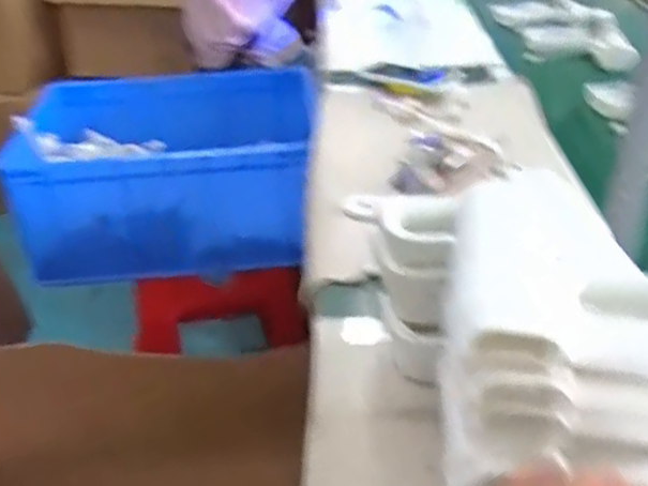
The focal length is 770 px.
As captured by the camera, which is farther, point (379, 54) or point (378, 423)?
point (379, 54)

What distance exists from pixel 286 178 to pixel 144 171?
22.7 cm

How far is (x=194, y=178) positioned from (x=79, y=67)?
130.6cm

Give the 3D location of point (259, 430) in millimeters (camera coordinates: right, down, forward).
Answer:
(-90, 264, 1078)

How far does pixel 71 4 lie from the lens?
213.7 cm

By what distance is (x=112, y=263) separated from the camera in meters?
1.335

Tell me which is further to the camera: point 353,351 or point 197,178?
point 197,178

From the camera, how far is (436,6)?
1.793 meters

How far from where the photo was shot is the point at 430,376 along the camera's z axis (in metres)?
0.645

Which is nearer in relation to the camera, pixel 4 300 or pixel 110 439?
pixel 110 439

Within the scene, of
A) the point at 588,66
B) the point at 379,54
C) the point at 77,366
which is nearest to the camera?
the point at 77,366

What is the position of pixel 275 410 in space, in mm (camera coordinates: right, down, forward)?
(-67, 233, 1068)

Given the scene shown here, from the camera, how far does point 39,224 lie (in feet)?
4.259

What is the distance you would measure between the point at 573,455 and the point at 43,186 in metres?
1.003

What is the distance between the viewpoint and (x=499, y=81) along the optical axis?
132.1 centimetres

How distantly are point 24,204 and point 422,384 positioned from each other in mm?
865

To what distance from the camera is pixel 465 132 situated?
44.79 inches

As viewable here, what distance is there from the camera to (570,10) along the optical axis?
1662mm

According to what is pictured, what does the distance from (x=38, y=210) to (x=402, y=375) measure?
83.5 cm

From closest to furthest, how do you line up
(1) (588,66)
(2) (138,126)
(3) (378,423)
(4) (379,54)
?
(3) (378,423) < (1) (588,66) < (2) (138,126) < (4) (379,54)

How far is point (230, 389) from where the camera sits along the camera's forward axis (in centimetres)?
105.8

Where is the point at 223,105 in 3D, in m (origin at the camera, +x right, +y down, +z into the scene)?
(-0.212, -0.290, 1.621)

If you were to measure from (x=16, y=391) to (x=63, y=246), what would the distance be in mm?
354
